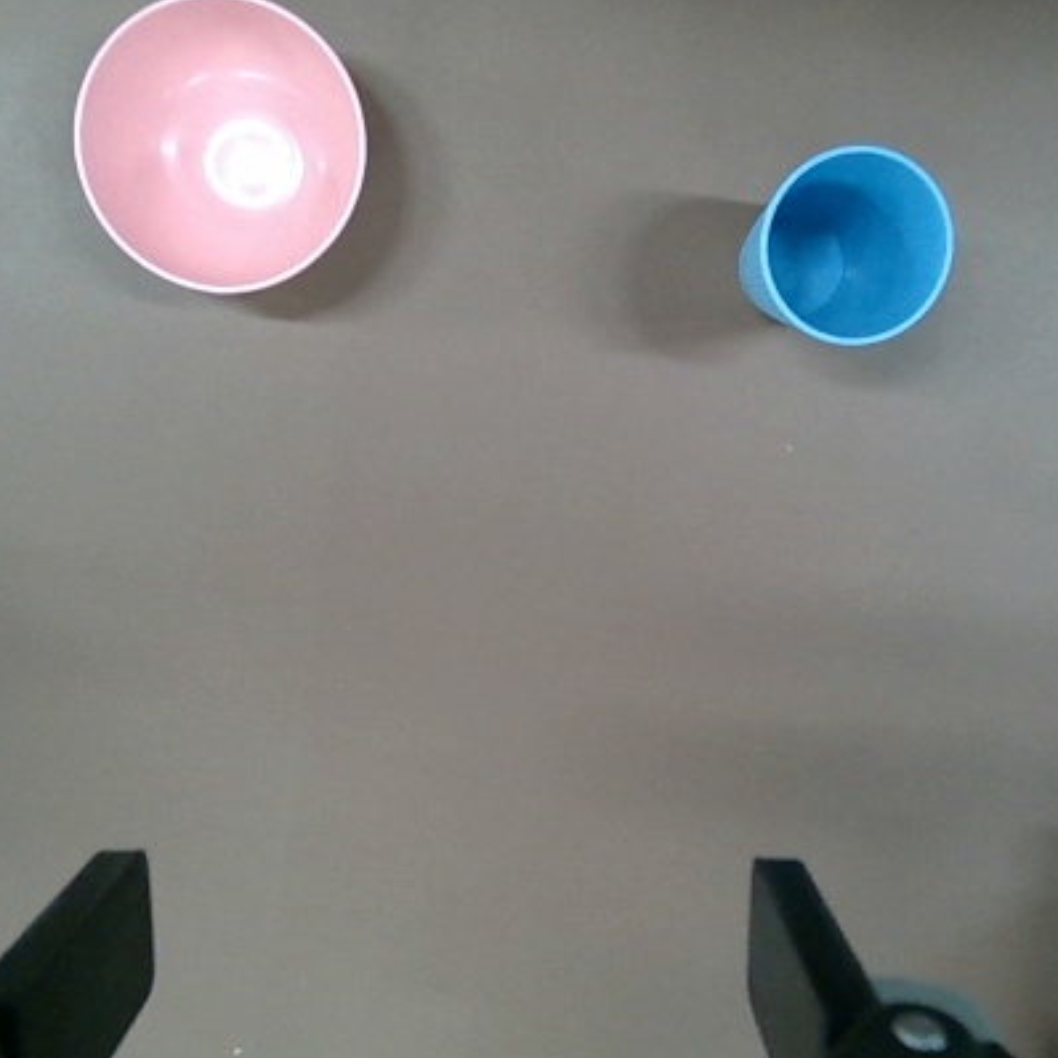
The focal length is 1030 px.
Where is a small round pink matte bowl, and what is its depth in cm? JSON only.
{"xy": [216, 123], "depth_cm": 51.4}
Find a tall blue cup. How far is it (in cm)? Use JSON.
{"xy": [849, 248], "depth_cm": 53.0}
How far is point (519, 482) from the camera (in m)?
0.557
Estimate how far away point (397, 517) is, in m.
0.559
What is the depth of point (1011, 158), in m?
0.537
